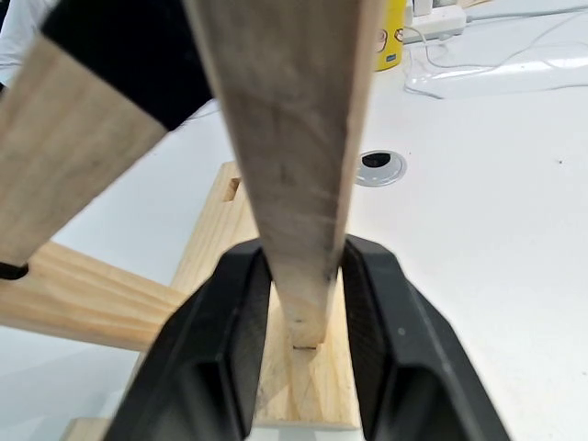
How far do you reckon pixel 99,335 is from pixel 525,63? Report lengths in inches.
I'd say 21.0 in.

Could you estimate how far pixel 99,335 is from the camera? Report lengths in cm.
That's 11.5 cm.

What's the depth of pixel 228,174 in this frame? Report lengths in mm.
The depth is 289 mm.

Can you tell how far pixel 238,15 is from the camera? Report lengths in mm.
Estimated at 36 mm.

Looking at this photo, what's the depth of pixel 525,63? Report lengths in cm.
About 36.7 cm.

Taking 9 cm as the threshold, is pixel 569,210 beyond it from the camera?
yep

